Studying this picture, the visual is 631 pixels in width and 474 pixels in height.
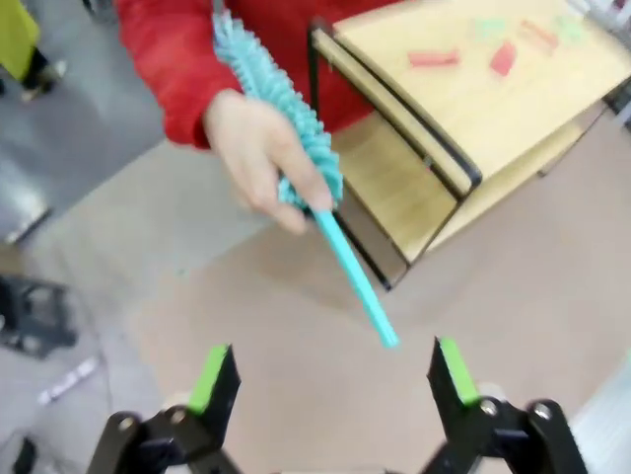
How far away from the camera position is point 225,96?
11.39 inches

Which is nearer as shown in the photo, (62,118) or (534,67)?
(534,67)

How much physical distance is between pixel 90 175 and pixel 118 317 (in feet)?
2.629

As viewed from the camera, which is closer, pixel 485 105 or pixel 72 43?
pixel 485 105

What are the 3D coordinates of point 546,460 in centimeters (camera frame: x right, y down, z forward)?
(6.1, 5.9, 7.0)

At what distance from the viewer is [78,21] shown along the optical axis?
2152 mm

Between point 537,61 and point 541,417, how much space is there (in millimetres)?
344

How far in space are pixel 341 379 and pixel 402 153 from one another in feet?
1.100

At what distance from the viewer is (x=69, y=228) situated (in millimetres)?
1603

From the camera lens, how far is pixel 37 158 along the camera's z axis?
170.8cm

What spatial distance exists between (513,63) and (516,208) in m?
0.378

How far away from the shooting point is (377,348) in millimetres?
524

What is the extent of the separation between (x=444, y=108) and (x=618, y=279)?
60.1cm

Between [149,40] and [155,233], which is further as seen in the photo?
[155,233]

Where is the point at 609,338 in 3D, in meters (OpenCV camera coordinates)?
(0.548, 0.180, 0.503)

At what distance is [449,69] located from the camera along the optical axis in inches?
10.80

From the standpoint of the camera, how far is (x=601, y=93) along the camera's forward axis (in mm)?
269

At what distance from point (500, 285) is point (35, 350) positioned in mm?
1973

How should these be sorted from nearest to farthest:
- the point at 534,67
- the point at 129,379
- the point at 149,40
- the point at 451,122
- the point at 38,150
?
the point at 451,122 → the point at 534,67 → the point at 149,40 → the point at 129,379 → the point at 38,150

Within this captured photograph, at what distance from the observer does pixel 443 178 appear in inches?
9.72

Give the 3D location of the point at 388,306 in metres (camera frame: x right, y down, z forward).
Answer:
(0.106, 0.098, 0.545)

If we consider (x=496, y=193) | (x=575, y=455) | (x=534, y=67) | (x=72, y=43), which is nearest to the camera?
(x=575, y=455)

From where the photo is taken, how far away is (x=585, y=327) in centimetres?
51.4
